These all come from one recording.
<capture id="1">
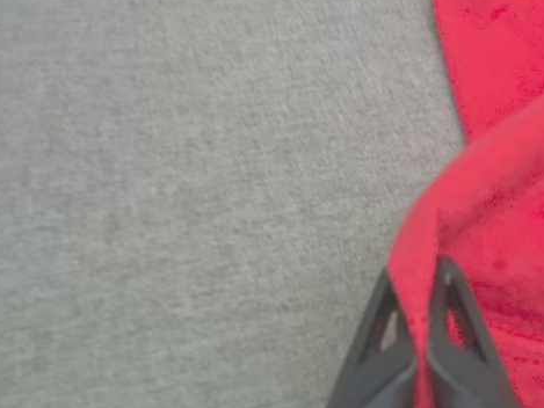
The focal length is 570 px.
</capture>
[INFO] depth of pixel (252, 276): 14.6 cm
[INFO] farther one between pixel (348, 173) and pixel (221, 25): pixel (221, 25)
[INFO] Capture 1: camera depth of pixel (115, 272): 15.1 cm
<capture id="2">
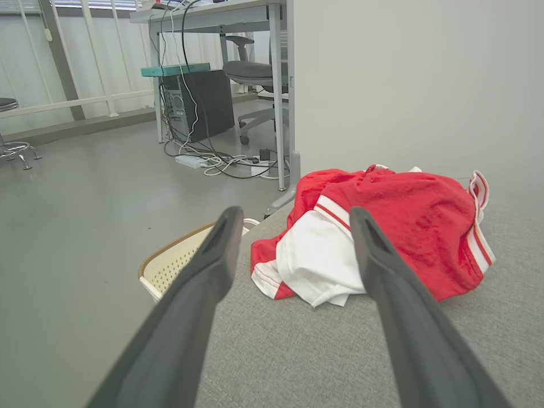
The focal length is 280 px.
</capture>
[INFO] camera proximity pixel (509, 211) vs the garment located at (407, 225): the garment located at (407, 225)
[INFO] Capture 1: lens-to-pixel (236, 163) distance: 16.6 cm
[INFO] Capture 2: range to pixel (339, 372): 22.5 cm
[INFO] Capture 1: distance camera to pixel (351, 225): 15.1 cm
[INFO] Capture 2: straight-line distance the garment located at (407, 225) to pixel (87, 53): 292.0 cm
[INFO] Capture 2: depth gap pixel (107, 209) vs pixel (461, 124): 68.4 cm
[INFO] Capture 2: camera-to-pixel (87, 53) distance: 233.1 cm
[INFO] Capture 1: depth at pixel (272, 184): 16.1 cm
